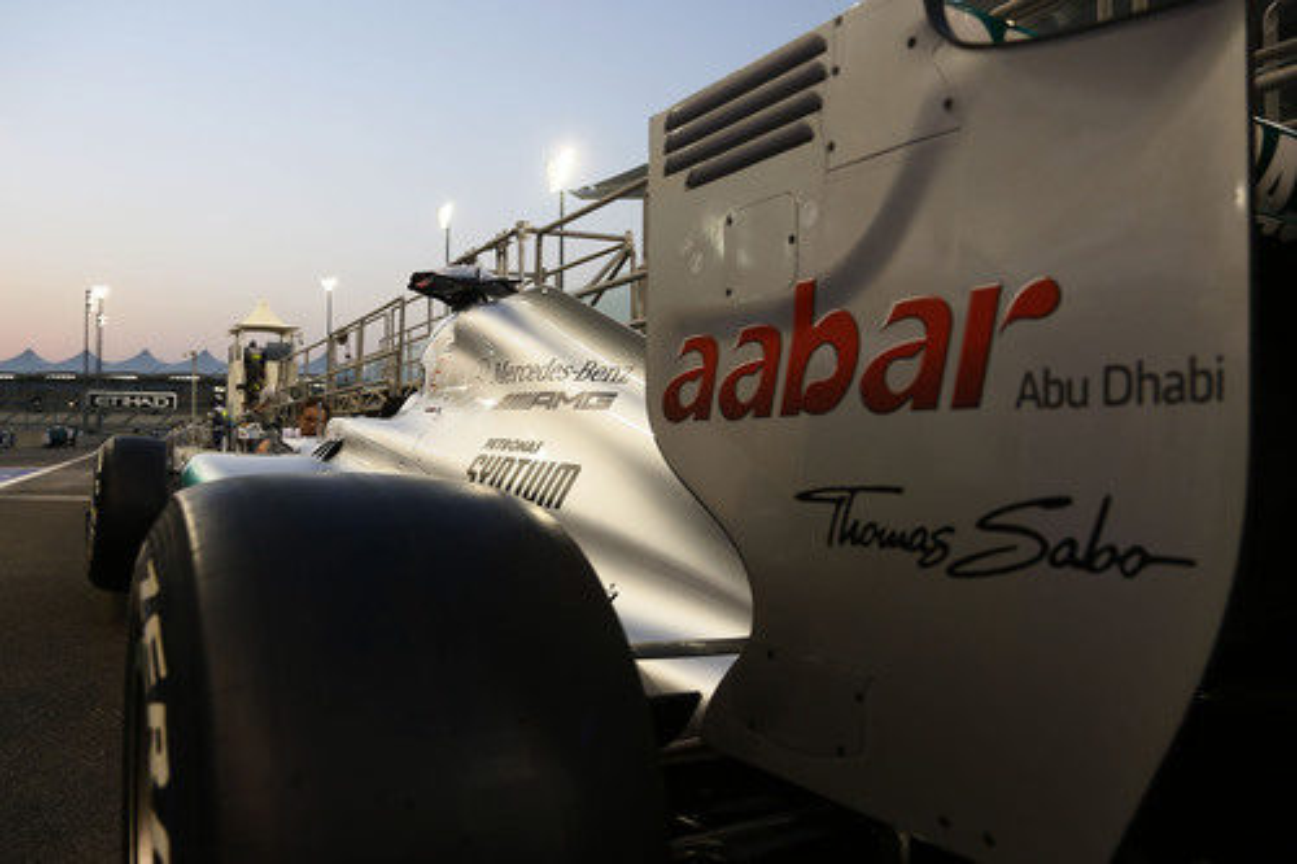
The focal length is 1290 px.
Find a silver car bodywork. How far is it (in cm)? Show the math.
Pixel: (564, 463)
Opposite edges: (424, 364), (745, 608)
Apparent size = sqrt((745 - 424)^2 + (608 - 364)^2) = 403 px
Physical size ≈ 95.0 cm
Distance = focal length * physical size / apparent size = 1290 * 95.0 / 403 = 304.1 cm
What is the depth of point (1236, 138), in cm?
212.4
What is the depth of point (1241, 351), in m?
2.12
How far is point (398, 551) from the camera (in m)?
2.32
